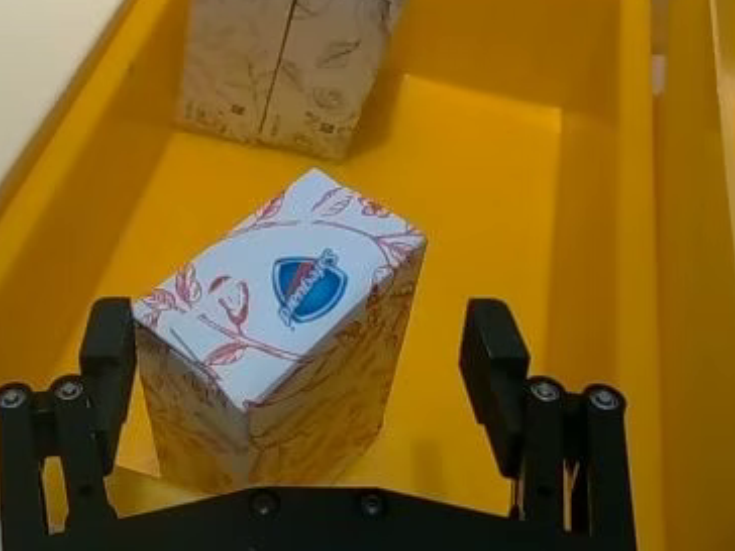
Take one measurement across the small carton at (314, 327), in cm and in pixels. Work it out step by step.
Actual size ≈ 7.9 cm
Endpoints: (156, 447), (425, 244)
Size in pixels = √((425 - 156)² + (447 - 244)²) = 337 px
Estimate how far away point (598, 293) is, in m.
0.23
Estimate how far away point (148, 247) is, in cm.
29.8
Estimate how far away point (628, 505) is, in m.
0.13
